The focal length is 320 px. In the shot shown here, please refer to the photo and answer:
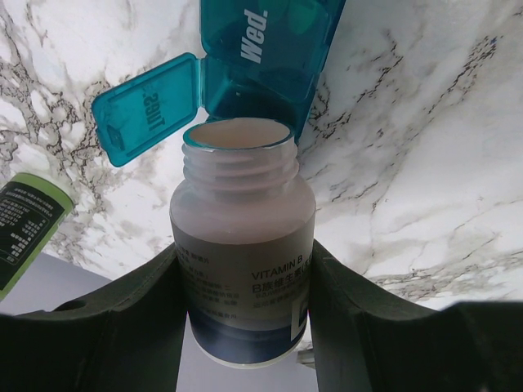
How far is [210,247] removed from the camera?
0.310 feet

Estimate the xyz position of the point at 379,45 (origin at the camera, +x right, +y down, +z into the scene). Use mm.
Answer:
(39, -53, 108)

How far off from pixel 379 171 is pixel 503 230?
0.07 metres

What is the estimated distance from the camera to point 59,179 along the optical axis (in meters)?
0.25

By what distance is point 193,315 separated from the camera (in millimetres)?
119

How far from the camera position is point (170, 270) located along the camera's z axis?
0.331ft

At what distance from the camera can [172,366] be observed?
99 mm

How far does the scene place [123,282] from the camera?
8.8 centimetres

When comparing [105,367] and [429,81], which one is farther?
[429,81]

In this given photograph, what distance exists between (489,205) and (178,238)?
0.14 metres

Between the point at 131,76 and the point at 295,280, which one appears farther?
the point at 131,76

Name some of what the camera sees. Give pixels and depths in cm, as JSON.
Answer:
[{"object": "green bottle", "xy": [25, 225], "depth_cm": 23.7}]

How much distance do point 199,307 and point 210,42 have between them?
0.09 m

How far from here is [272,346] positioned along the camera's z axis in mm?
116

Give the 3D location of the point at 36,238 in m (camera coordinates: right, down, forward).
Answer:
(-0.175, 0.029, 0.243)

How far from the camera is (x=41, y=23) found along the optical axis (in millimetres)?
138
